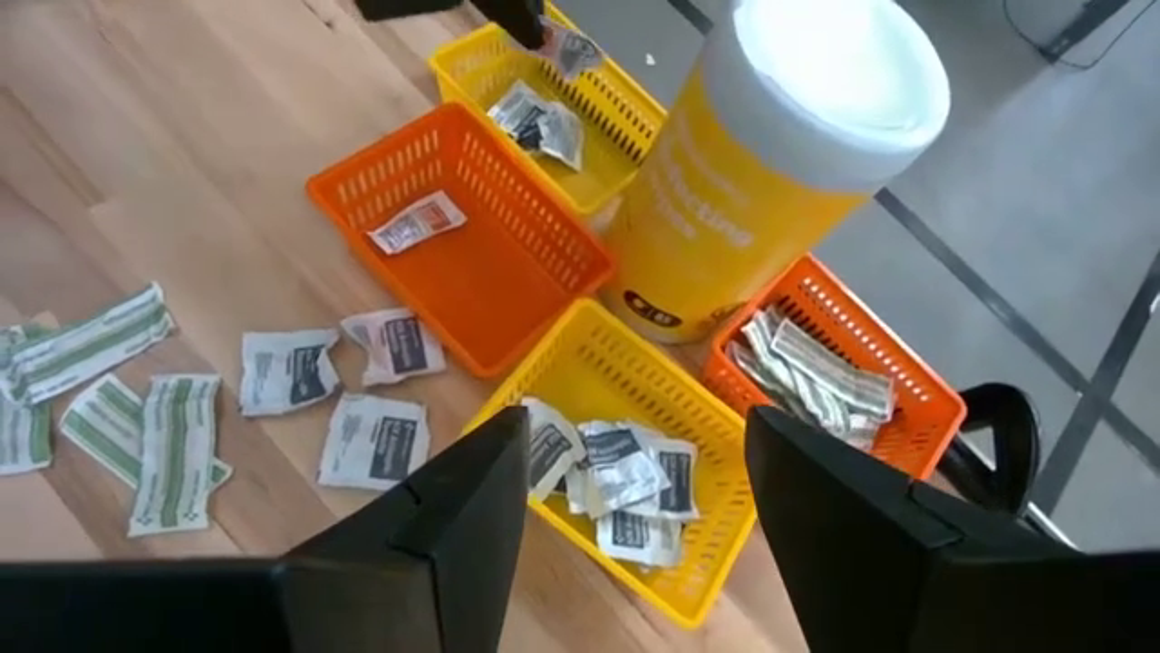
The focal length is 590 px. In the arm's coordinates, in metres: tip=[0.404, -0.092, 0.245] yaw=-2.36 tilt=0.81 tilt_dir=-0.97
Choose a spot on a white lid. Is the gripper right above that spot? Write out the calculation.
White lid: at (780, 147)
Where the gripper would land: (523, 541)
Offset right in the image ≈ 0.077 m
Offset up in the image ≈ 0.135 m
Image right, in the arm's axes = (cos(yaw), sin(yaw)) = (cos(-2.36), sin(-2.36)) = (-0.710, -0.704)
Image up, in the arm's axes = (-sin(yaw), cos(yaw)) = (0.704, -0.710)
Move = offset right × image right + offset up × image up = 0.077 × (-0.710, -0.704) + 0.135 × (0.704, -0.710) = (0.040, -0.150) m
New position = tip + move = (0.404, -0.092) + (0.040, -0.150) = (0.444, -0.242) m
Length of the move = √(0.040² + (-0.150)²) = 0.155 m
Lined up (within 0.02 m)? 0.155 ≥ 0.02, so no
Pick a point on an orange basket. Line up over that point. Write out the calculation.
Orange basket: at (470, 236)
Where the gripper would land: (523, 541)
Offset right in the image ≈ -0.048 m
Offset up in the image ≈ 0.194 m
Image right, in the arm's axes = (cos(yaw), sin(yaw)) = (cos(-2.36), sin(-2.36)) = (-0.710, -0.704)
Image up, in the arm's axes = (-sin(yaw), cos(yaw)) = (0.704, -0.710)
Move = offset right × image right + offset up × image up = -0.048 × (-0.710, -0.704) + 0.194 × (0.704, -0.710) = (0.171, -0.104) m
New position = tip + move = (0.404, -0.092) + (0.171, -0.104) = (0.575, -0.196) m
Length of the move = √(0.171² + (-0.104)²) = 0.200 m
Lined up before moving (within 0.02 m)? 0.200 ≥ 0.02, so no
